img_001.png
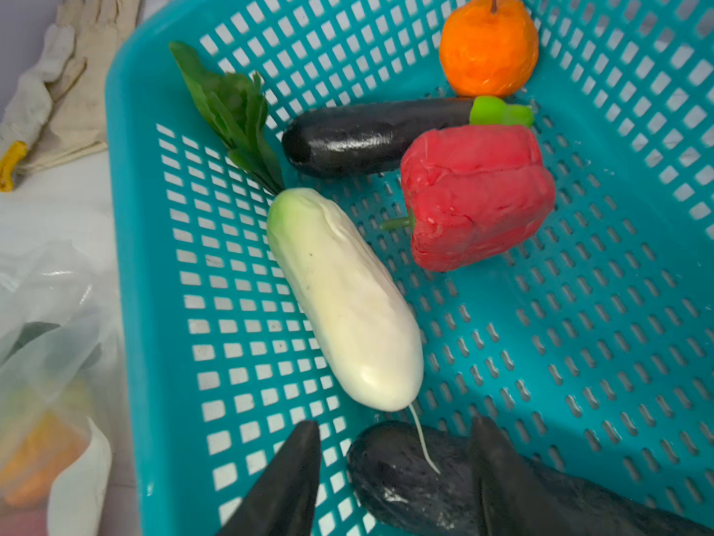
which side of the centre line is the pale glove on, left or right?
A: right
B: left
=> B
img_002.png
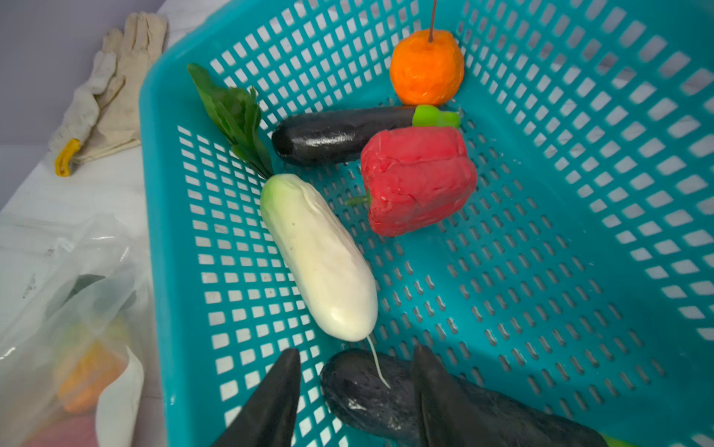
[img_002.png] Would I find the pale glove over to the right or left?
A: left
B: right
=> A
